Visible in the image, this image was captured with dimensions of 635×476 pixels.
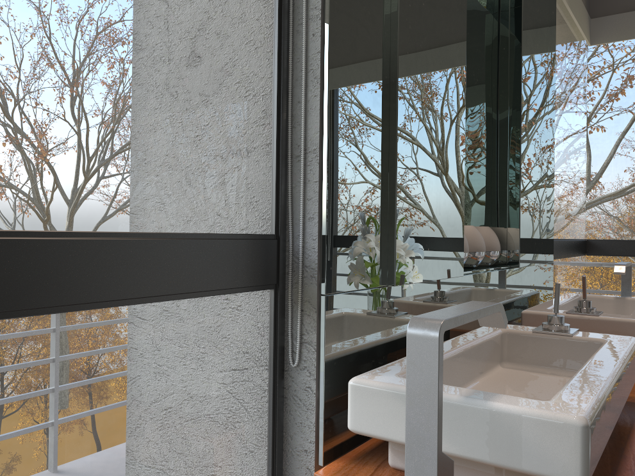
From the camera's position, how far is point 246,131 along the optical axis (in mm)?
5188

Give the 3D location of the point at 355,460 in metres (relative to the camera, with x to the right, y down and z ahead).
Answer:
(0.06, 0.37, 0.95)

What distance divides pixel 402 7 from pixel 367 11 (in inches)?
4.8

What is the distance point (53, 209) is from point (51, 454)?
3450 millimetres

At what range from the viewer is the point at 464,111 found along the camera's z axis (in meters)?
1.45

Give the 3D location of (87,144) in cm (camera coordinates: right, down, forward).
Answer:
(-785, -319, 1932)

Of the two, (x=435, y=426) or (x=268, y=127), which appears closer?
(x=435, y=426)

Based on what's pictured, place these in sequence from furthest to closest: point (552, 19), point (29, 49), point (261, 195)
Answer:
point (261, 195), point (29, 49), point (552, 19)

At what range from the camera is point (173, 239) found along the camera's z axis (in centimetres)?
78

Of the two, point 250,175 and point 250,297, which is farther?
point 250,175

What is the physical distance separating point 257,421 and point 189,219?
1905mm

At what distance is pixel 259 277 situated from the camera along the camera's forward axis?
0.93 metres

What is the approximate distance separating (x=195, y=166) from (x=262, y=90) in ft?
3.18

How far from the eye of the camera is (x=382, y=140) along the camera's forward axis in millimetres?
1116

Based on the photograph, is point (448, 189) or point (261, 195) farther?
point (261, 195)

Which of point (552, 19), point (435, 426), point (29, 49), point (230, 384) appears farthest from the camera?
point (230, 384)

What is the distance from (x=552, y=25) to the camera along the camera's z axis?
238 cm

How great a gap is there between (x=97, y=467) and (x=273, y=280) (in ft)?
16.9

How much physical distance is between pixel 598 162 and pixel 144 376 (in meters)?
4.60

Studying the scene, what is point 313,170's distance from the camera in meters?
0.96

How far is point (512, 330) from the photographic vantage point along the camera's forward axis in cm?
140

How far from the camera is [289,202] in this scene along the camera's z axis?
0.98m

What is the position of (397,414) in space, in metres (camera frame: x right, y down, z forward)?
(0.12, 0.26, 0.86)
